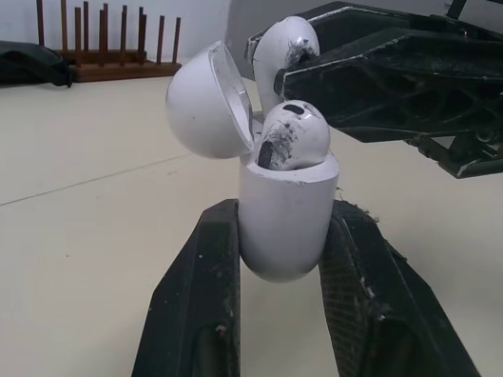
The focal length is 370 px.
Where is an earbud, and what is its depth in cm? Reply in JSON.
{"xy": [296, 137], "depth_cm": 7.1}
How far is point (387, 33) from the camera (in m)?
0.09
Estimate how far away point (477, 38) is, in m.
0.11
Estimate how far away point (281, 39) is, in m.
0.09
